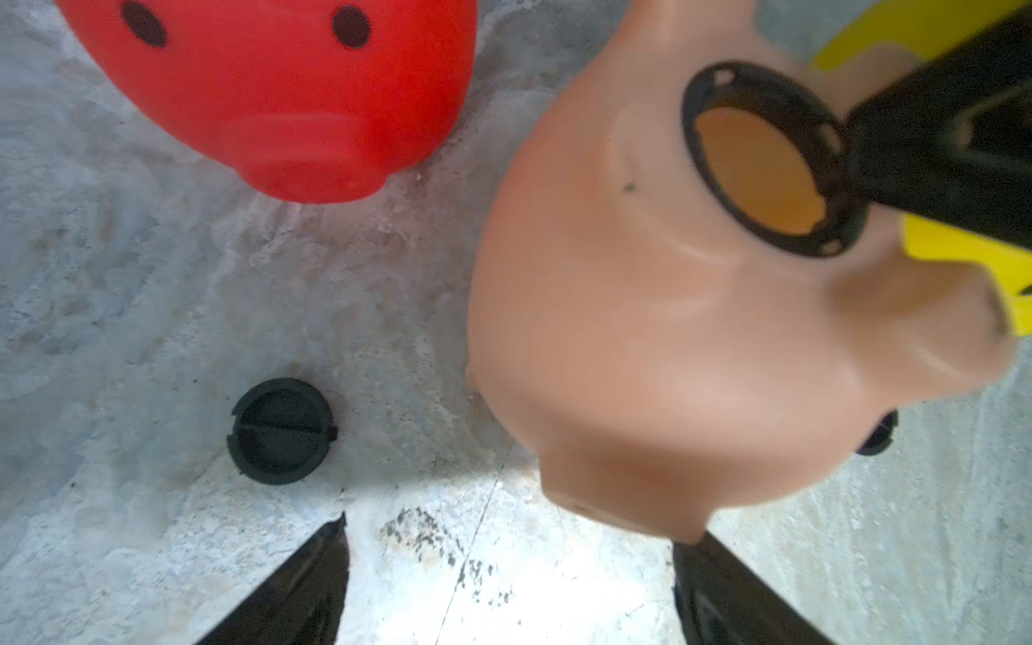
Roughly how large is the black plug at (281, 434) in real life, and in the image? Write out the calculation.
Real span ≈ 3.6 cm
Endpoints: (258, 384), (301, 478)
Span in pixels = sqrt((301 - 258)^2 + (478 - 384)^2) = 103 px
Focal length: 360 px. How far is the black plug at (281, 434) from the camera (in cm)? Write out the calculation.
Depth = focal length * real span / span in pixels = 360 * 3.6 / 103 = 12.6 cm
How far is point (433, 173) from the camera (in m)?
0.16
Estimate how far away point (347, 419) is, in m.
0.14
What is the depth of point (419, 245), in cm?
15.2
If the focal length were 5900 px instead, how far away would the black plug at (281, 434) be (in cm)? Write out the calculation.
Depth = focal length * real span / span in pixels = 5900 * 3.6 / 103 = 206.2 cm
